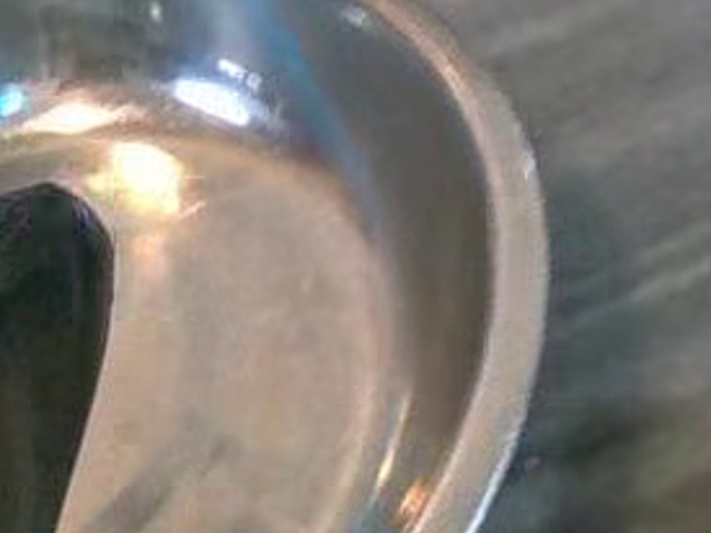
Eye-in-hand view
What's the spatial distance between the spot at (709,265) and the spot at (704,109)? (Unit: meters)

around 0.032m

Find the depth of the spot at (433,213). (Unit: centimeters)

around 13.8cm

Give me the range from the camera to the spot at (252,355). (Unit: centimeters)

around 15.0cm

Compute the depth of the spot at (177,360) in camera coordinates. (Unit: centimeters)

around 15.2cm

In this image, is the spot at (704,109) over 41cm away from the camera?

no

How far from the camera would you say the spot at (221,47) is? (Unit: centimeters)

around 17.3cm

